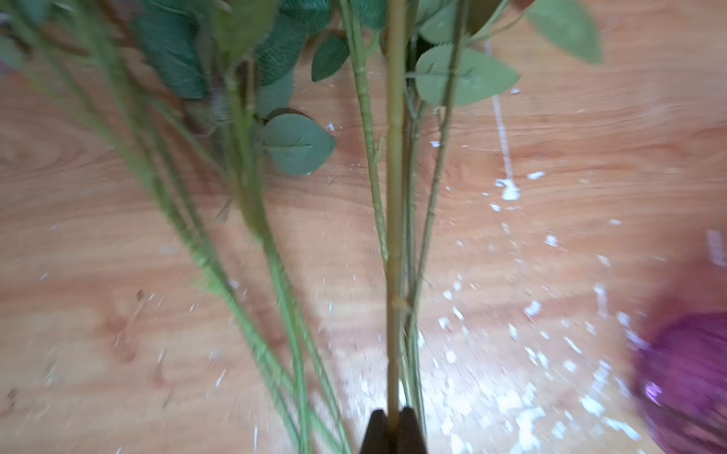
At what distance from the camera does the spot at pixel column 640, row 388 appear?
22.3 cm
How distant is the spot at pixel column 253, row 33 from the spot at pixel column 679, row 199?
29.1 cm
Range to the spot at pixel column 14, row 105?
18.6 cm
